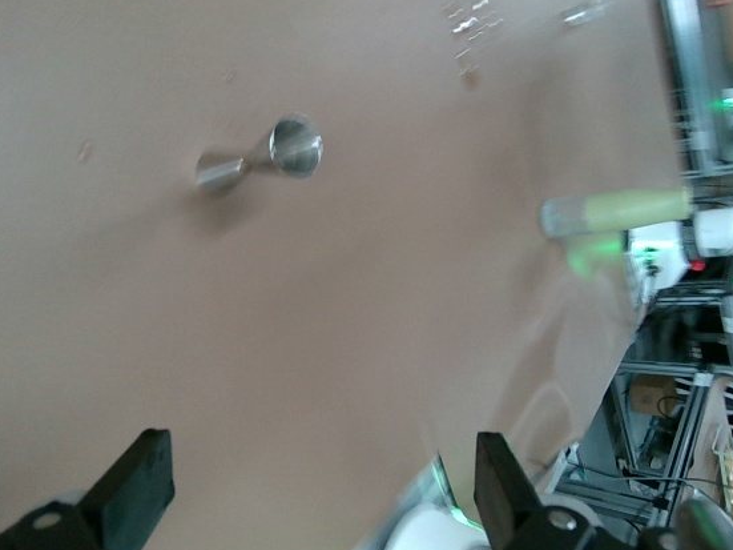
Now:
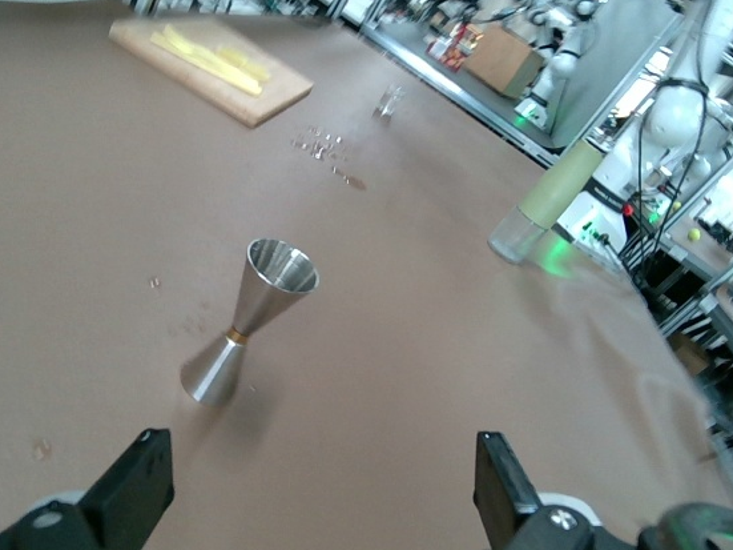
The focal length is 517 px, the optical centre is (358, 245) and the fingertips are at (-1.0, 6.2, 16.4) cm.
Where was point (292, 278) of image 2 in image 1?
[300, 161]
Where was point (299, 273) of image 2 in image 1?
[308, 161]
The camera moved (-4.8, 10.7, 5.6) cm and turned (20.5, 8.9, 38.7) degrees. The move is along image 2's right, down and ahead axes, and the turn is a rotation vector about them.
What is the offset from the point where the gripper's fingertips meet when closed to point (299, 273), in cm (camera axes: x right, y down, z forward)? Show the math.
Match in image 1: (308, 161)
Lens distortion: small
Corrected for the turn = (308, 161) rotated by (-20.5, -8.9, -38.7) degrees = (247, 415)
Disparity in y = 415 - 273 = 142 px
Pixels from centre = 415 - 245 = 170 px
Depth = (focal length · move down - pixels from centre · move ahead) / disparity = (517 · 10.7 - 170 · 5.6) / 142 = (5531.9 - 952) / 142 = 4579.9 / 142 = 32.3 cm
Right of the camera = (x - centre x) · depth / focal length = (299 - 358) · 32.3 / 517 = -3.7 cm
Down from the camera = (y - centre y) · depth / focal length = (273 - 245) · 32.3 / 517 = 1.7 cm
Offset = (right, down, depth) - fingertips = (-3.7, 1.7, 32.3) - (-1.0, 6.2, 16.4) = (-2.7, -4.5, 15.9) cm
Is that point where the fingertips would close? no
